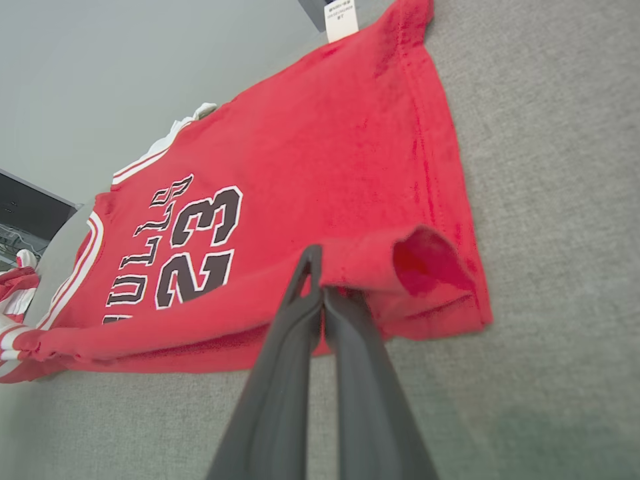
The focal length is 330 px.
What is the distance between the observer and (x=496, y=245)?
121mm

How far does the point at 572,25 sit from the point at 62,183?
1.21 metres

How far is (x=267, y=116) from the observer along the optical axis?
0.786 ft

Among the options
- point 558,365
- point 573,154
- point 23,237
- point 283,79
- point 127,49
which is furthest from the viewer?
point 23,237

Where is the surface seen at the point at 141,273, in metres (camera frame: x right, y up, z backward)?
(-0.142, -0.026, -0.258)

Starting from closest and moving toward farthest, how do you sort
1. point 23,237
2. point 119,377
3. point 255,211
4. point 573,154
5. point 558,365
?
point 558,365 → point 573,154 → point 255,211 → point 119,377 → point 23,237

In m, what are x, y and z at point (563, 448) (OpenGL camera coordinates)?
(0.071, -0.061, -0.090)

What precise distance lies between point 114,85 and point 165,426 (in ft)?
2.41

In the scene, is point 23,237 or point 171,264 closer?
point 171,264

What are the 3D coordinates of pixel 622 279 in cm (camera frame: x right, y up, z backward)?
(9.4, -1.2, -9.6)

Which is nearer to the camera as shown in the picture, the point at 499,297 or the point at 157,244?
the point at 499,297

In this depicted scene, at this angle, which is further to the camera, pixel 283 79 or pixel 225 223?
pixel 283 79

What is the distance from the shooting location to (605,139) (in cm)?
11.4

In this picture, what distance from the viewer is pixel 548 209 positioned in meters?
0.12

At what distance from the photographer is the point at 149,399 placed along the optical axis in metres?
0.20

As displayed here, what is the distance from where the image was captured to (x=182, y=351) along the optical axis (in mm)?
189

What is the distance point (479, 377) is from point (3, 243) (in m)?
2.56

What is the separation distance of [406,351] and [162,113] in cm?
79.1

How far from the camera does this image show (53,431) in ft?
0.85

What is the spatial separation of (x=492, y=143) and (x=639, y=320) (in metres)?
0.08

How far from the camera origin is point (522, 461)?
94 millimetres

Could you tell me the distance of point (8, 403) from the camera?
0.34 m
